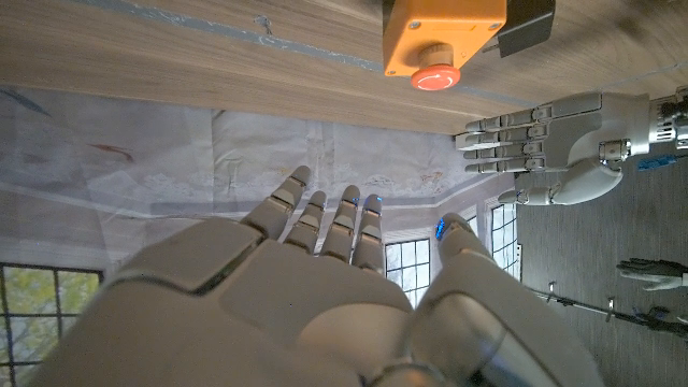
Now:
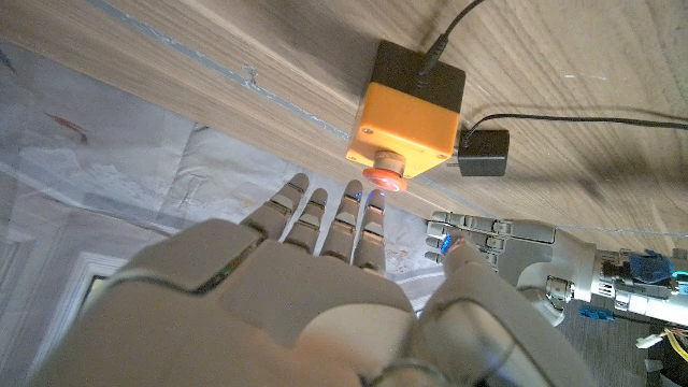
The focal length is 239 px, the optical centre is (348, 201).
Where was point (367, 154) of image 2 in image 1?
[409, 60]
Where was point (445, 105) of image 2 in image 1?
out of view
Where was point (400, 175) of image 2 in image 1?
[451, 66]
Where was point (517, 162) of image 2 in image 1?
[559, 20]
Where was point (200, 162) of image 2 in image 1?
[230, 147]
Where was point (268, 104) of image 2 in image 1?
[283, 57]
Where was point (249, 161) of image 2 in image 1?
[272, 131]
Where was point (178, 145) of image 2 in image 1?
[206, 137]
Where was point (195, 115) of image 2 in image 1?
[210, 101]
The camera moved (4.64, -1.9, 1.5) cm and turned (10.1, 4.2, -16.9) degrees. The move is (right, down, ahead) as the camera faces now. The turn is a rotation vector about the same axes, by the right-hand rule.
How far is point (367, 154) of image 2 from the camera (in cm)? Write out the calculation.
Match in image 1: (409, 60)
Lens distortion: small, but non-square pixels can throw off triangulation
Depth ≈ 21.2 cm
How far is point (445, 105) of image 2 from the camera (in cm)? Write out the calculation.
Match in image 1: out of view, so can't triangulate
Depth ≈ 17.4 cm
